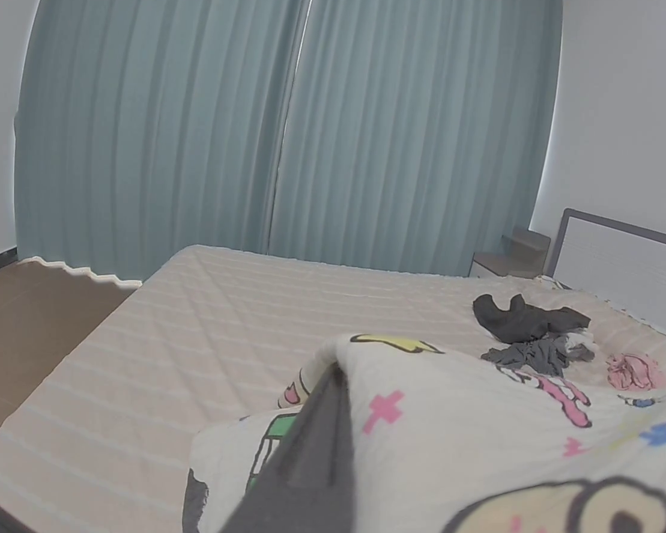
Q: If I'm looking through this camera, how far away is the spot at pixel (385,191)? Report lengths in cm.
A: 165.7
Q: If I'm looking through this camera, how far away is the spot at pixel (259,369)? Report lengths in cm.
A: 71.3
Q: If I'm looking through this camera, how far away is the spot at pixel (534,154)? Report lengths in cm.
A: 169.7
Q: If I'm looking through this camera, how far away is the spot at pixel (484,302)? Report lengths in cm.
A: 116.9
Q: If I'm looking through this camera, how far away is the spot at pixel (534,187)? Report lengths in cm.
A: 177.4
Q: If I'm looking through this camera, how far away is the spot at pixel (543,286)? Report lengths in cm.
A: 144.3
